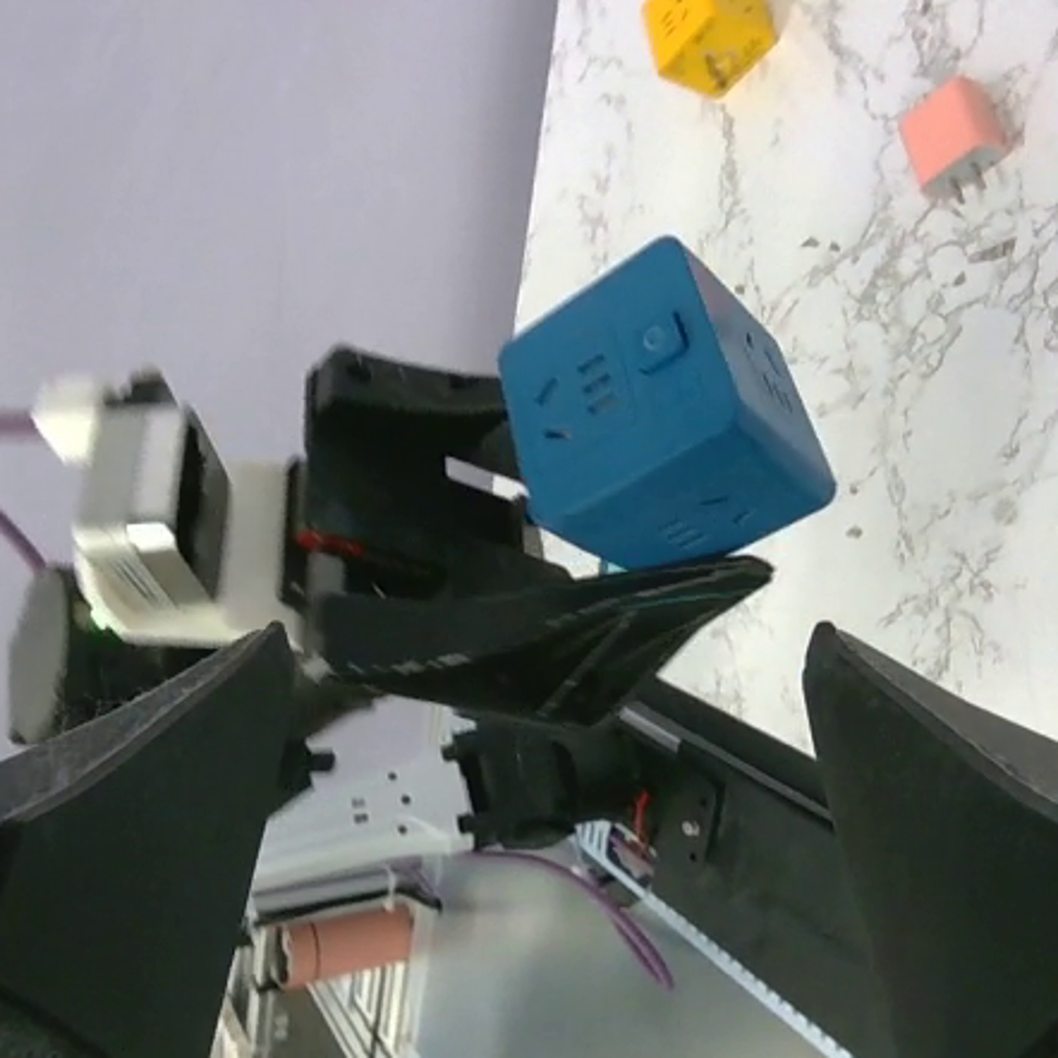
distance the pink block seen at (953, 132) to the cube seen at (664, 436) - 361 millimetres.
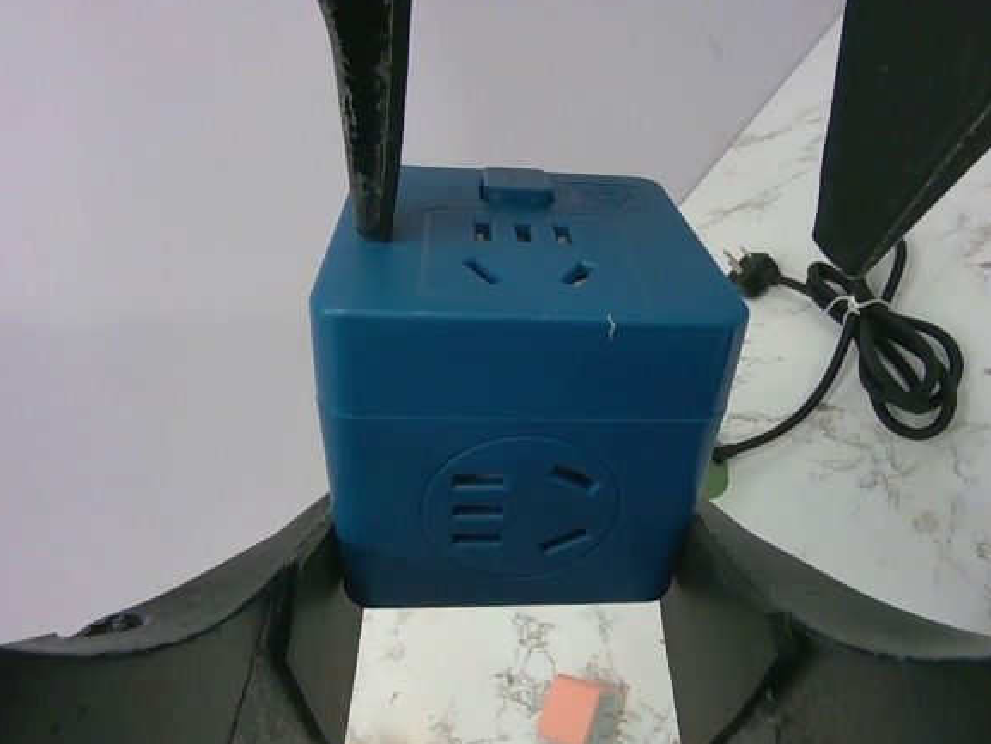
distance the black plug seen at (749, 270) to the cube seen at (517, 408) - 488 millimetres.
